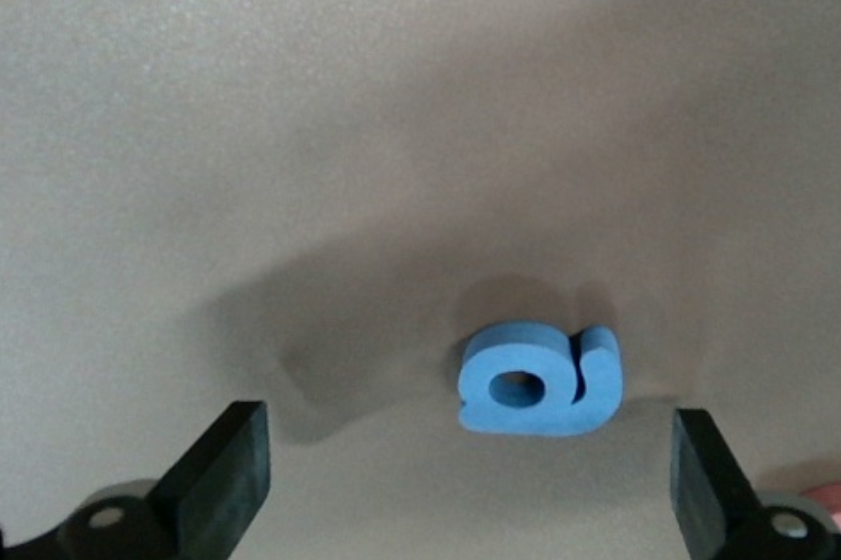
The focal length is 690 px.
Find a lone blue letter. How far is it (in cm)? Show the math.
Pixel: (543, 383)
Edges: (459, 375), (623, 382)
Size in pixels = sqrt((623 - 459)**2 + (382 - 375)**2) = 164 px
True size ~ 3.3 cm
Distance from the camera = focal length * true size / size in pixels = 690 * 3.3 / 164 = 13.9 cm
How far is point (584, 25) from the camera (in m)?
0.12
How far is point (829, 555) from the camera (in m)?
0.10
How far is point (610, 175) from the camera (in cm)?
12.7
